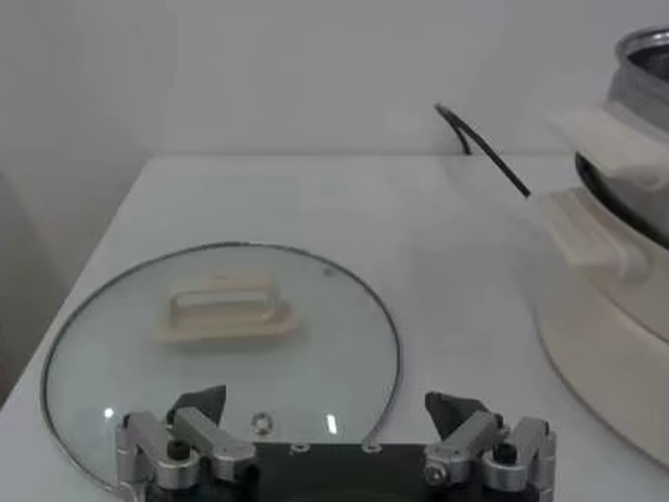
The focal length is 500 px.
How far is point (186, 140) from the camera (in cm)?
67.3
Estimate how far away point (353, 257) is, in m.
0.51
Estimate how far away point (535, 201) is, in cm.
34.7
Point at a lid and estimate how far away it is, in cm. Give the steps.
Position in the image: (246, 317)
Edges: (41, 387), (391, 323)
Size in the image = √((391 − 41)² + (387 − 323)²) = 356 px
True size ≈ 28.0 cm
Distance from the camera = focal length × true size / size in the image = 500 × 28.0 / 356 = 39.3 cm
